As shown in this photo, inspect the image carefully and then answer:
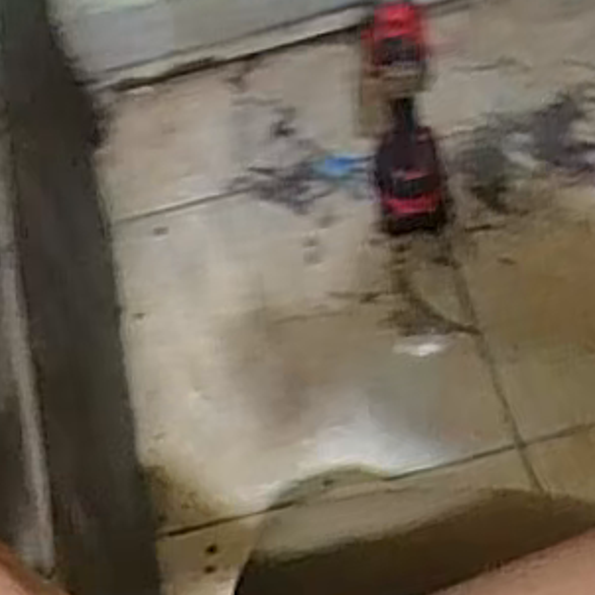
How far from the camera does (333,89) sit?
4.725ft

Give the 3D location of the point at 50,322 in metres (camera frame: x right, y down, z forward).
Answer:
(-0.260, 0.027, 1.202)

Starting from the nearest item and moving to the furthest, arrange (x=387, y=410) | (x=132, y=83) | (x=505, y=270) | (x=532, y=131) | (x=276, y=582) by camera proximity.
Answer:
(x=276, y=582) < (x=387, y=410) < (x=505, y=270) < (x=532, y=131) < (x=132, y=83)

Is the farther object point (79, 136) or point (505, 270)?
point (79, 136)

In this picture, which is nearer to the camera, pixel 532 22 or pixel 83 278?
pixel 83 278

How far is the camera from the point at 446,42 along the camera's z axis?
1.464 m

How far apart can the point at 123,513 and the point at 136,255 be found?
329mm

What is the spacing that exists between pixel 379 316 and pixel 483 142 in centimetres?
28.0

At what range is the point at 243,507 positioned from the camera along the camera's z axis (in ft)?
3.511

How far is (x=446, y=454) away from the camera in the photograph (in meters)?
1.087

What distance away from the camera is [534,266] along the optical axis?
1.225 meters

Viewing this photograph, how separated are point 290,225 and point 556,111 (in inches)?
14.08

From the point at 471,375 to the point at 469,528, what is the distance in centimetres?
47.1

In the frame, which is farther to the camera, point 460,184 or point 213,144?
point 213,144

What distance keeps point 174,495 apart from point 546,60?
74.6cm

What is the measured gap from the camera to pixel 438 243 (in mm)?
1253

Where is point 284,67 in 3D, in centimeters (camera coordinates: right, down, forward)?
(-1.6, -29.6, 151.9)

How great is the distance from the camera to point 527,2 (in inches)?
60.96

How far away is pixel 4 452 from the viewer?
129.3cm

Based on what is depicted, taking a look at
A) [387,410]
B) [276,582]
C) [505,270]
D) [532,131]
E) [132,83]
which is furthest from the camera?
[132,83]

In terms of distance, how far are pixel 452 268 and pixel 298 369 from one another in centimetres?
20.4

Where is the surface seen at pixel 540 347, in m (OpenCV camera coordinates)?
(0.249, 0.052, 1.155)

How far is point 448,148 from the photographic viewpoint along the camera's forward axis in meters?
1.327
